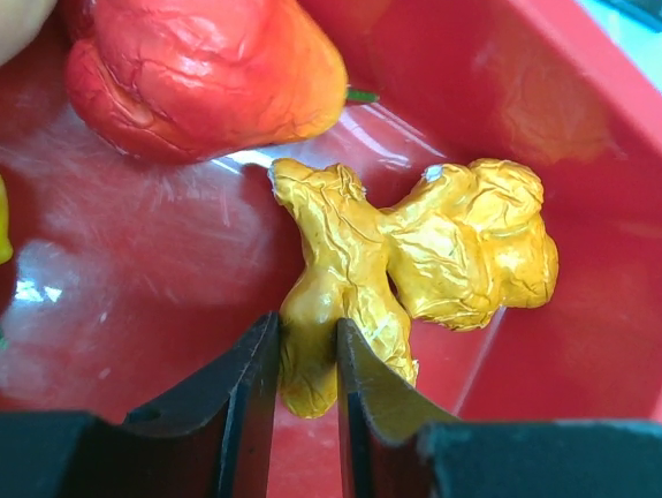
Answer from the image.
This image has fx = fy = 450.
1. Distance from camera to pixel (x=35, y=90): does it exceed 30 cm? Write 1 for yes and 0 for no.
0
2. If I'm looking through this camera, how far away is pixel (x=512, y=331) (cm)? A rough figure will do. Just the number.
20
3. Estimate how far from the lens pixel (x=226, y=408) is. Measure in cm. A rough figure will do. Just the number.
8
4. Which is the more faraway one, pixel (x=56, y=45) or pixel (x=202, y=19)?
pixel (x=56, y=45)
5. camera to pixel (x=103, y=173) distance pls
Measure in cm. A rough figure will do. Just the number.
14
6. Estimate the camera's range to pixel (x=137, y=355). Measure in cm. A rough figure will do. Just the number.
15
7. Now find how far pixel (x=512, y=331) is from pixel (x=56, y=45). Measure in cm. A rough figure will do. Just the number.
20
